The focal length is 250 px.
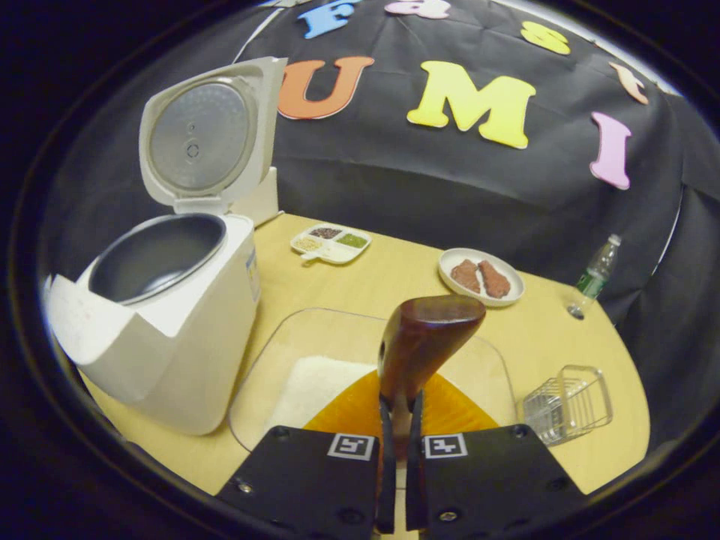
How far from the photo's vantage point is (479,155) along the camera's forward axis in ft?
1.81

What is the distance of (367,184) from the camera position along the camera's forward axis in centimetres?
67.9

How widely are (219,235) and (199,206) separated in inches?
5.39

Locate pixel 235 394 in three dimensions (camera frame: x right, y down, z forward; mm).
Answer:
(-153, 160, 222)

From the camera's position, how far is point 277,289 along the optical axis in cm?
40.5

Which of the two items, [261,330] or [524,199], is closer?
[261,330]

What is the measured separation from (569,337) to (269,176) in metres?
0.83

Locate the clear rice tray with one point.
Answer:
(268, 360)

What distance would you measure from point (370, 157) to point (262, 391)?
0.68m

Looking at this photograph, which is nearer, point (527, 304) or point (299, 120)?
point (527, 304)

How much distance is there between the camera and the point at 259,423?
194mm

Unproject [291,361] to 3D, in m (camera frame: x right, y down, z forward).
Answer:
(-0.090, 0.127, 0.276)

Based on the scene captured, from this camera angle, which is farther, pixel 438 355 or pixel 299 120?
pixel 299 120

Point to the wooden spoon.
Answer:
(419, 346)

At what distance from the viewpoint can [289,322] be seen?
340mm

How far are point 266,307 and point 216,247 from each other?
0.596 ft

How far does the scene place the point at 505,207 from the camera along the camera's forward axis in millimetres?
589

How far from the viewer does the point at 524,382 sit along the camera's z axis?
25.0cm

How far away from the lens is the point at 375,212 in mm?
711
